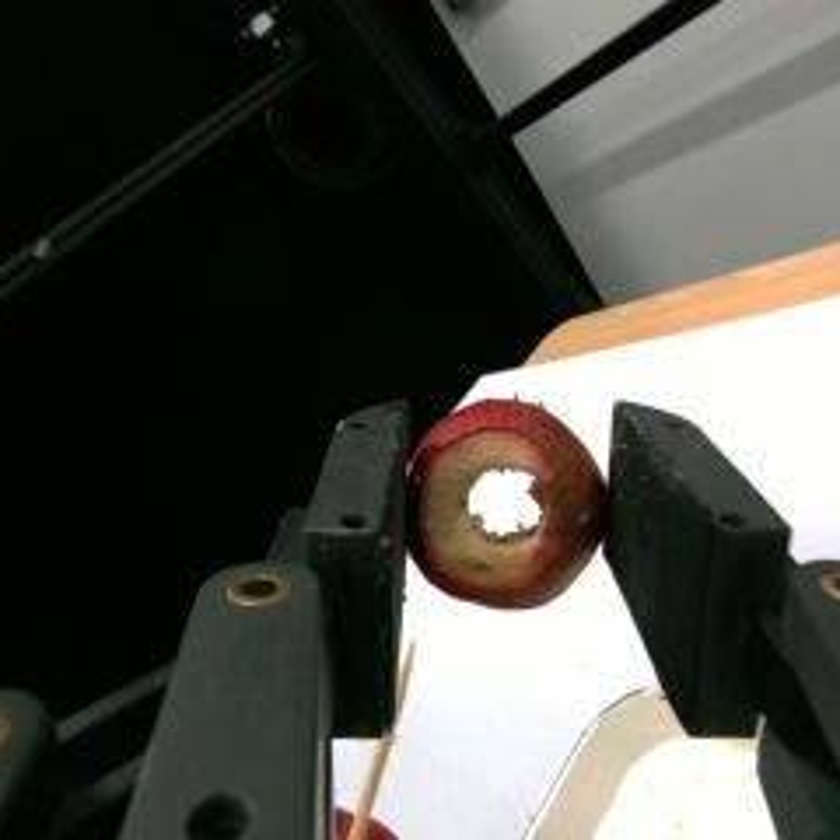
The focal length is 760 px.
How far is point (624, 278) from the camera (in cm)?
184.5
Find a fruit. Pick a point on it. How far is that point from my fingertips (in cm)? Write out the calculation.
Where the fingertips would meet: pixel (503, 463), depth ≈ 11.2 cm
Fruit: pixel (509, 568), depth ≈ 8.3 cm
Forward = object depth − fingertip depth = 8.3 − 11.2 = -2.9 cm
Right of the fingertips ≈ -0.2 cm
Down from the fingertips ≈ 1.0 cm
Straight-line distance = √(forward² + right² + down²) = √((-2.9)² + (-0.2)² + 1.0²) = 3.1 cm
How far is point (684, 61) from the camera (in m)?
1.46
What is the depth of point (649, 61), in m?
1.50
